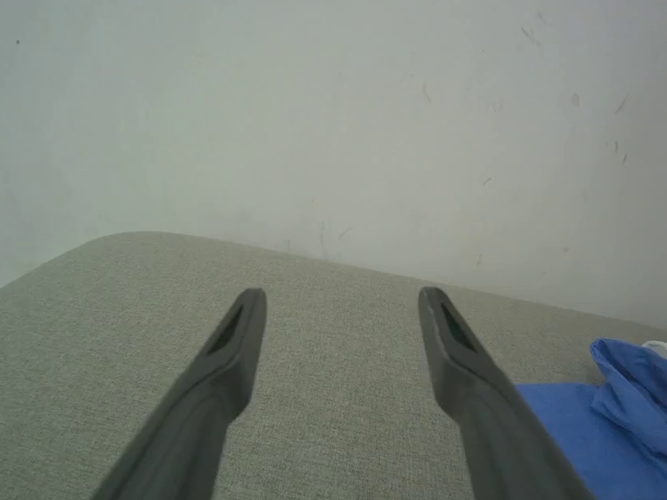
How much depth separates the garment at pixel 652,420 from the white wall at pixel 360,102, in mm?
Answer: 325 mm.
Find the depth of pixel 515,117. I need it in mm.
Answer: I'd say 540 mm.
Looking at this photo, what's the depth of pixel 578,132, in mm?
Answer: About 530 mm.
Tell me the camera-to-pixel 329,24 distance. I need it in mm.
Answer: It's 540 mm away.
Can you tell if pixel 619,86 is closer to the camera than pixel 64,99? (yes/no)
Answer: yes
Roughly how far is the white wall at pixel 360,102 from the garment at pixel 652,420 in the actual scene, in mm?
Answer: Estimated: 500 mm.
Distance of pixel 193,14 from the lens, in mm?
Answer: Its depth is about 570 mm.
